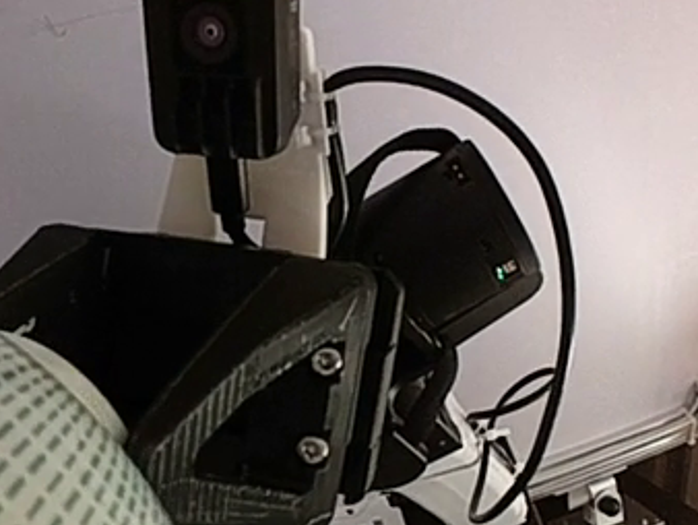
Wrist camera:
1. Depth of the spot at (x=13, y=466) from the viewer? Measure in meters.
Approx. 0.060 meters
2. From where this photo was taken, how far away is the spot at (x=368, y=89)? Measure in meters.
Approx. 0.538 meters
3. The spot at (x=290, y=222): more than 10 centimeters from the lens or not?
Yep
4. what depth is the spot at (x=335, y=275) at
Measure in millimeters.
Approx. 157 millimeters
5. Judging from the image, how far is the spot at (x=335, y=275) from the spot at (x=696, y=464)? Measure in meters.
Approx. 3.522 meters
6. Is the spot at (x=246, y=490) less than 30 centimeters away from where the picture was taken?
Yep
